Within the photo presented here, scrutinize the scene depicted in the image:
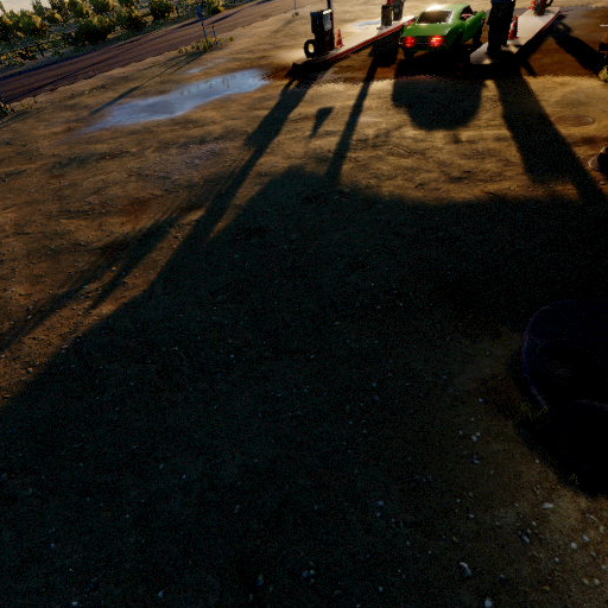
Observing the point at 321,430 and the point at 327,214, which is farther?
the point at 327,214

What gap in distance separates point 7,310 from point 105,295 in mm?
1684

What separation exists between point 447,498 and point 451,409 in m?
0.93

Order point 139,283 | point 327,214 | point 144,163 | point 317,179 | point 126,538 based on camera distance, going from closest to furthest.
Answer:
point 126,538
point 139,283
point 327,214
point 317,179
point 144,163

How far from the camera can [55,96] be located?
57.4ft

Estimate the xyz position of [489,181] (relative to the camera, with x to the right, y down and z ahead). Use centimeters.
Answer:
(362, -237, 754)

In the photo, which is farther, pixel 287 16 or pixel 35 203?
pixel 287 16

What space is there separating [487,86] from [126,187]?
428 inches

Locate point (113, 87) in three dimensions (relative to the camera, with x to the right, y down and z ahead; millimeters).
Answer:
(-8696, -9829, 17714)

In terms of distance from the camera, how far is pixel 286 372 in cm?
474

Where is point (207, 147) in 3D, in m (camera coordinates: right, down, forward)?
(-2.69, -4.31, 10.74)

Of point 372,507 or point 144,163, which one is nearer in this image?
point 372,507

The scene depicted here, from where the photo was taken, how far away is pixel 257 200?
8.19 m

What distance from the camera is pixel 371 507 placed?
344 cm

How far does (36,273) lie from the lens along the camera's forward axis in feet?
23.5

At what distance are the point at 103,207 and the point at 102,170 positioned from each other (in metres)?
2.36

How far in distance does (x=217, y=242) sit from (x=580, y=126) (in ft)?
28.2

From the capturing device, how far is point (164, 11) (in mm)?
34531

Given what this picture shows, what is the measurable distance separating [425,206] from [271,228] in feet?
9.63

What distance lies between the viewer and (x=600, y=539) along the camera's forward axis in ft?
9.83

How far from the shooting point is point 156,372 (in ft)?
16.5

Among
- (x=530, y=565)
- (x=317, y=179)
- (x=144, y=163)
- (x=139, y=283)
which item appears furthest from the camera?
(x=144, y=163)

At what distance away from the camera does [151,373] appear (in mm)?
5025
